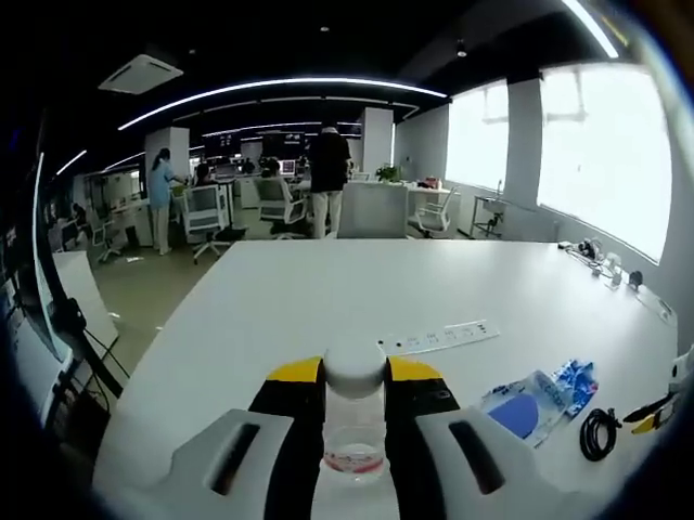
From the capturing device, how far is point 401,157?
19.635 ft

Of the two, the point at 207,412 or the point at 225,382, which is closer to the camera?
the point at 207,412

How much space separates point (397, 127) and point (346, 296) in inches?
269.38

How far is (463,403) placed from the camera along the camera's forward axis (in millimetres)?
266

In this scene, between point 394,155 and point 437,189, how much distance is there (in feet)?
10.59

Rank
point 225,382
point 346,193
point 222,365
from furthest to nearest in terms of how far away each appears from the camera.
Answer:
point 346,193 → point 222,365 → point 225,382

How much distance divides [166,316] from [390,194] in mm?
2043

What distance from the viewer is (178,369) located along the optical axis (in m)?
0.28

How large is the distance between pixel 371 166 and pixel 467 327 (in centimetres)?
570.0

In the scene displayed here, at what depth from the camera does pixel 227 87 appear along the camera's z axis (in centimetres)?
280.6

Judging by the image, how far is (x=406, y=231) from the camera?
5.065 feet

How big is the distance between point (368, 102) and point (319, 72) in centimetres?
197.5

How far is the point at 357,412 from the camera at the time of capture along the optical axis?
10.44 inches

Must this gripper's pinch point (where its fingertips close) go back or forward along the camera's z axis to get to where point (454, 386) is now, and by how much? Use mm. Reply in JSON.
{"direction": "forward", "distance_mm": 174}

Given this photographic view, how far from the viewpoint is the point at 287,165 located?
9.994 feet

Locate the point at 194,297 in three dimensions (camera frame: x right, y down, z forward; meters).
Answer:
(-0.419, 0.105, 0.486)

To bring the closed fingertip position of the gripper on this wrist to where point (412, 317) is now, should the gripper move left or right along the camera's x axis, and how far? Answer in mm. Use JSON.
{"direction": "right", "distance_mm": 126}

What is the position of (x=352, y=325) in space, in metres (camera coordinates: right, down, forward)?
(-0.004, 0.137, 0.445)

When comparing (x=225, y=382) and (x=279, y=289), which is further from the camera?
(x=279, y=289)

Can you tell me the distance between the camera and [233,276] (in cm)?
60.1

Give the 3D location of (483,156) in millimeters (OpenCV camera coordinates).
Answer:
(2046, -1607, 2993)

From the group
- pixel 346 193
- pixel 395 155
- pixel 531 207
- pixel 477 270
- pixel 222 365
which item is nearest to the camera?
pixel 222 365

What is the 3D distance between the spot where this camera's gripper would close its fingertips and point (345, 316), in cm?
35.6

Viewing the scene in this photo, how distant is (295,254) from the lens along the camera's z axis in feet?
2.54

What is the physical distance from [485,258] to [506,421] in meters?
0.70

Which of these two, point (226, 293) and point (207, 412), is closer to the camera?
point (207, 412)

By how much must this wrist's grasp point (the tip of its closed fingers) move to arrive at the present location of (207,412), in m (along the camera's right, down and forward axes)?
(-0.212, 0.176, 0.099)
